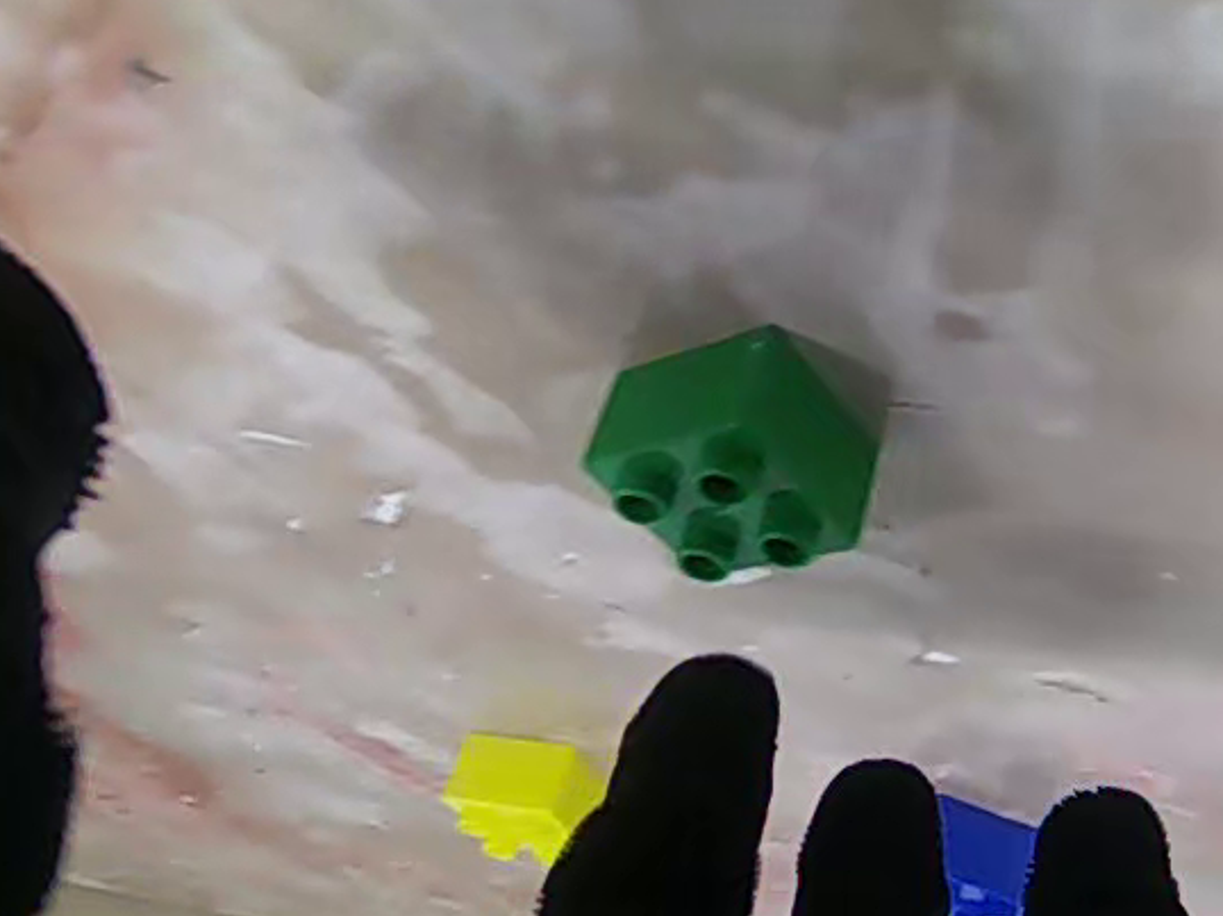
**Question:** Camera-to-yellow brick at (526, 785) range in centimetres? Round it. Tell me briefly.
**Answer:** Roughly 32 cm from the viewpoint.

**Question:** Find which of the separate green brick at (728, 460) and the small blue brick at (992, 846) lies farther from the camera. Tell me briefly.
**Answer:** the small blue brick

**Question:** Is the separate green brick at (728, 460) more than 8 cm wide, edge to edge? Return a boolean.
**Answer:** False

